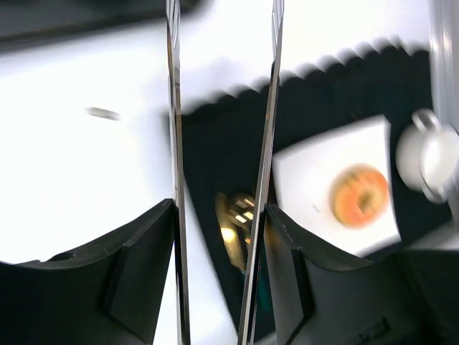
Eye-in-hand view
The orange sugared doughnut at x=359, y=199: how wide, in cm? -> about 9.8 centimetres
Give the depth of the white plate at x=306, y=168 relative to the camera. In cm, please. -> about 39.5 centimetres
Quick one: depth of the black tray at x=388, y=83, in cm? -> about 44.2 centimetres
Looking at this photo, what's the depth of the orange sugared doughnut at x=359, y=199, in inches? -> about 16.3 inches
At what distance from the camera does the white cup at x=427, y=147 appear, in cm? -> about 44.9 centimetres
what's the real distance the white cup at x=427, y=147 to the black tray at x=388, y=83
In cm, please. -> about 12.2 centimetres
